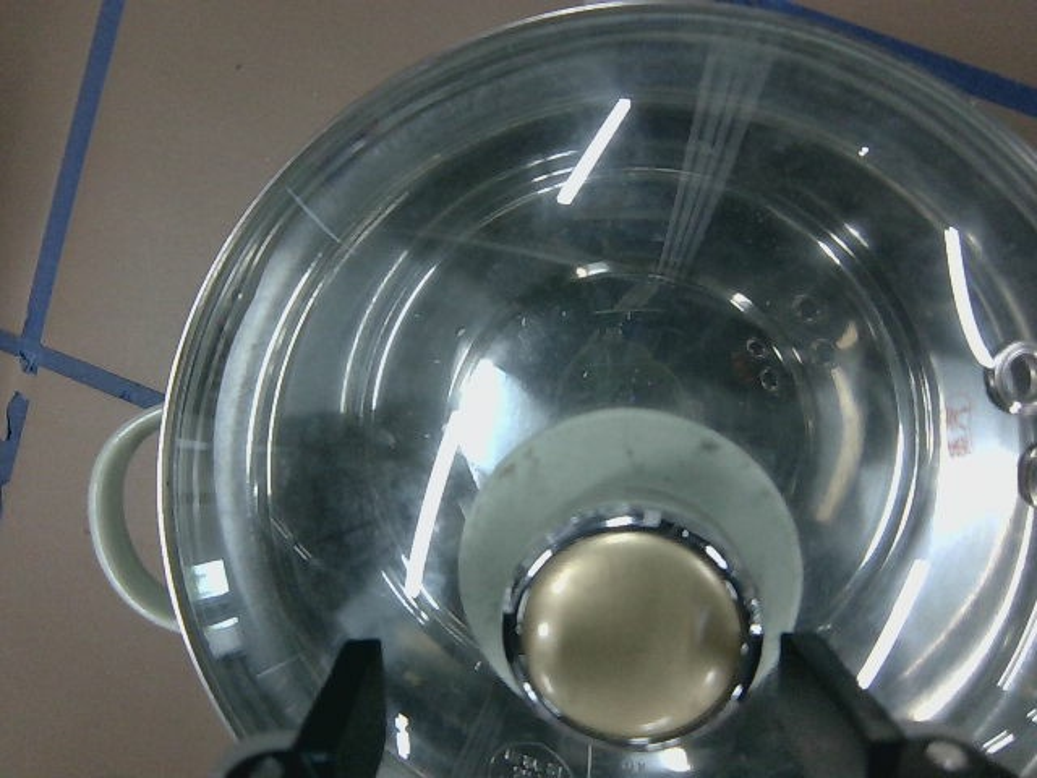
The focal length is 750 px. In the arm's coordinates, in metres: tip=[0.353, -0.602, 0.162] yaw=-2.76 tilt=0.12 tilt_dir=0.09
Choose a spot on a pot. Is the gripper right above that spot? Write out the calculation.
Pot: at (606, 368)
Spot straight below the gripper: (577, 660)
Error right in the image: about 0.006 m
Error up in the image: about 0.058 m
Image right, in the arm's axes = (cos(yaw), sin(yaw)) = (cos(-2.76), sin(-2.76)) = (-0.928, -0.372)
Image up, in the arm's axes = (-sin(yaw), cos(yaw)) = (0.372, -0.928)
Move = error right * image right + error up * image up = 0.006 * (-0.928, -0.372) + 0.058 * (0.372, -0.928) = (0.016, -0.056) m
Target = tip + move = (0.353, -0.602) + (0.016, -0.056) = (0.369, -0.658) m
Length of the move = sqrt(0.016^2 + (-0.056)^2) = 0.058 m
Lined up (within 0.02 m)? 0.058 >= 0.02, so no
